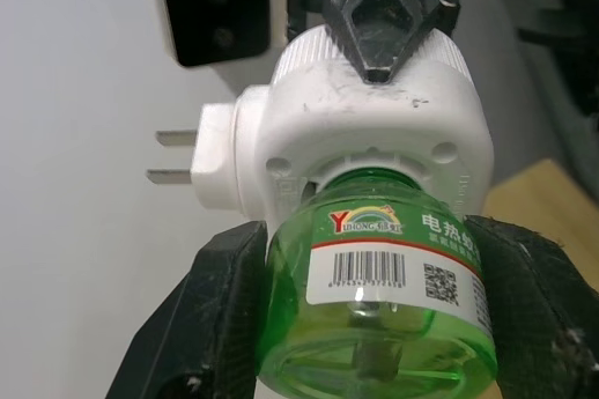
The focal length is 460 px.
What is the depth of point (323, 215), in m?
0.080
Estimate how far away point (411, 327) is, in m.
0.070
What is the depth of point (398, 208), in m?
0.080
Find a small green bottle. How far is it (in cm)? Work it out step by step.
Location: (378, 323)
Edge pixels: (271, 291), (483, 291)
Span in pixels = 483 − 271 = 212 px
Real span ≈ 3.4 cm
Depth = focal length × real span ÷ span in pixels = 460 × 3.4 ÷ 212 = 7.4 cm
